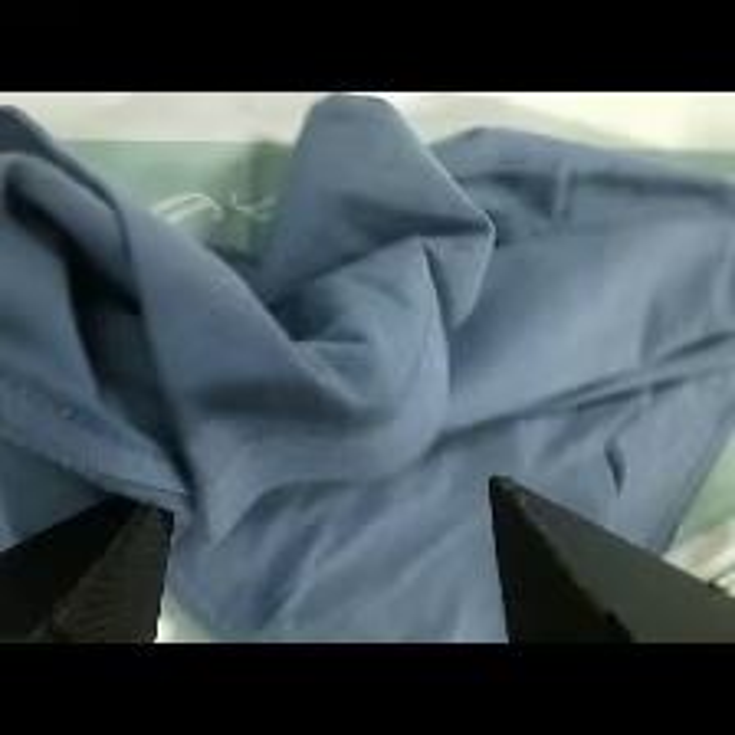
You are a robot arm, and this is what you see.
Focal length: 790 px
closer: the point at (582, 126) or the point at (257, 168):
point at (257, 168)
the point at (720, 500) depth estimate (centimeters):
53.5
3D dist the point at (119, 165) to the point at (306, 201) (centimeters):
6.3
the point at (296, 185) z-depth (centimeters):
25.2
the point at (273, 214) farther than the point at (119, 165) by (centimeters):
3.5
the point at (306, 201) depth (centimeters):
25.5
